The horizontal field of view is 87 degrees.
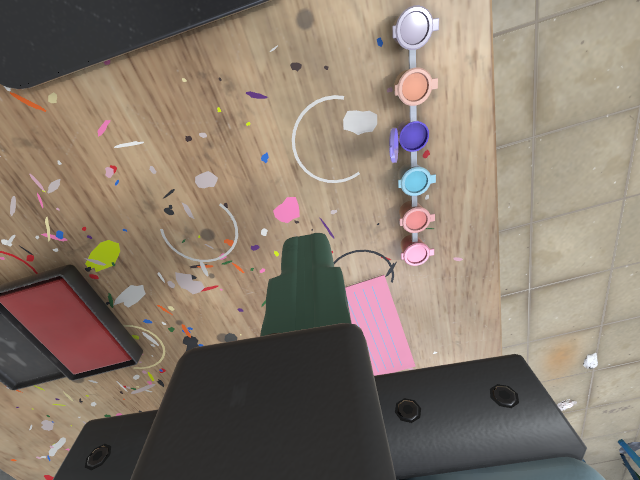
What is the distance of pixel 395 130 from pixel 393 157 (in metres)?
0.02

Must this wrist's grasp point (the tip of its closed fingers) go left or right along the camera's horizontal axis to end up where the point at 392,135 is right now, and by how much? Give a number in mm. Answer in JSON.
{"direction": "right", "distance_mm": 48}

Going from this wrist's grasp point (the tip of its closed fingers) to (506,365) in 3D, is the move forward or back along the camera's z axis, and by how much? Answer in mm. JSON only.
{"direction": "back", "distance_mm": 91}

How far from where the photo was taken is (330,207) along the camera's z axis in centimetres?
26.0

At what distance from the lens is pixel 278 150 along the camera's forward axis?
0.24 metres

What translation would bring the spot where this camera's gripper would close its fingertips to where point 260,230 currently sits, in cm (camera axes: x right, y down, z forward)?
(-4.3, -1.7, 10.9)

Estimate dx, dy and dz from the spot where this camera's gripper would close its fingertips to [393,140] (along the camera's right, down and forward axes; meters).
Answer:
(0.048, -0.069, 0.043)

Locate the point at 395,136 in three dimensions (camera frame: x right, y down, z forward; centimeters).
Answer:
(4.6, -6.3, 20.5)

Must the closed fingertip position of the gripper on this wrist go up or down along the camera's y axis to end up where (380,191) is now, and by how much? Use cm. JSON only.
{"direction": "up", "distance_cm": 4.6}

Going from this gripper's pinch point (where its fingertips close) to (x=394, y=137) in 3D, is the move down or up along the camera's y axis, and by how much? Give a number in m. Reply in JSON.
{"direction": "up", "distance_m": 0.071}

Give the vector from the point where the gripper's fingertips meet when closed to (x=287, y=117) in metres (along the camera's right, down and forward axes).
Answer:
(-0.017, -0.092, 0.068)

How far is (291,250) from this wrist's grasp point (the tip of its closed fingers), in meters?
0.02

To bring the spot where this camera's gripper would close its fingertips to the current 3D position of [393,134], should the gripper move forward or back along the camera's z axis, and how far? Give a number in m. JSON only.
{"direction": "forward", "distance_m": 0.044}

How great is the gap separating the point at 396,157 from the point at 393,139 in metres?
0.01

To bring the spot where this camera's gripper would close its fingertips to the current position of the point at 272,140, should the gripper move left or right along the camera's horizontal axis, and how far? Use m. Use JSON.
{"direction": "left", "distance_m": 0.028}

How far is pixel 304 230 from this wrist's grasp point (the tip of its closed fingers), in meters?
0.11

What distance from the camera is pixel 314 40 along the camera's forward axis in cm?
20.4

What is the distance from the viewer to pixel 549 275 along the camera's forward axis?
126.0 cm

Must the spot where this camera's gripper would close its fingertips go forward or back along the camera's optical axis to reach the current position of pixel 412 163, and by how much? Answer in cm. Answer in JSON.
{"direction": "forward", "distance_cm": 7.3}

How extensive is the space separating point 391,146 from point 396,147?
0.01 metres
